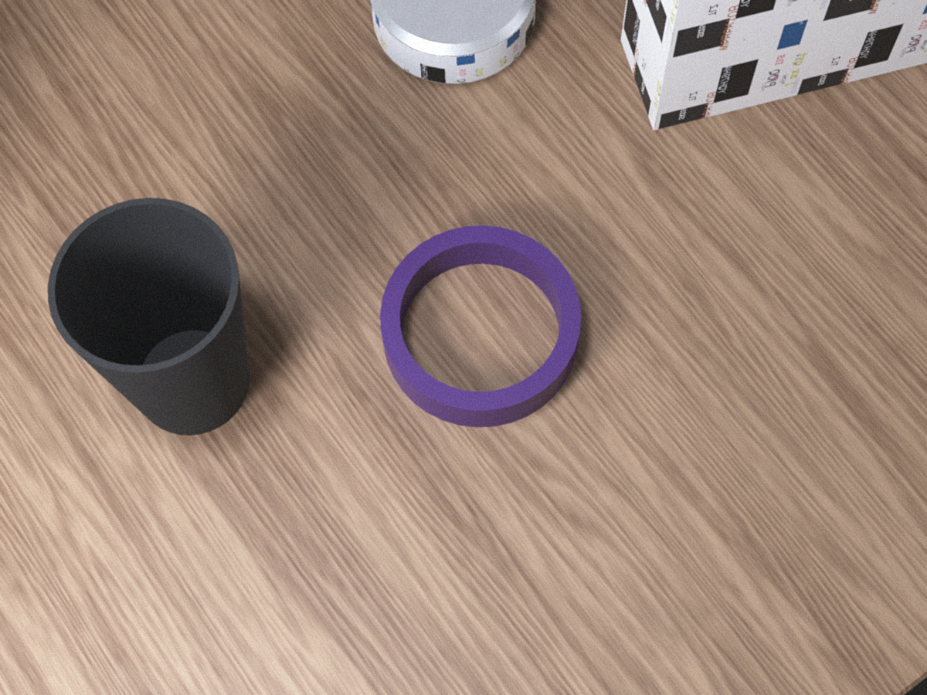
Estimate how far from the lens the cup at <156, 311> is. I need it in centimetres. Roughly is fine. Answer in JSON. -> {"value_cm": 73}
Report the depth value at pixel <778, 59>. I need it in centimetres. Roughly is fine. Answer in JSON. -> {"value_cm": 76}
Report the depth value at pixel <275, 237>. I need it in centimetres. Roughly is fine. Answer in JSON. -> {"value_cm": 77}
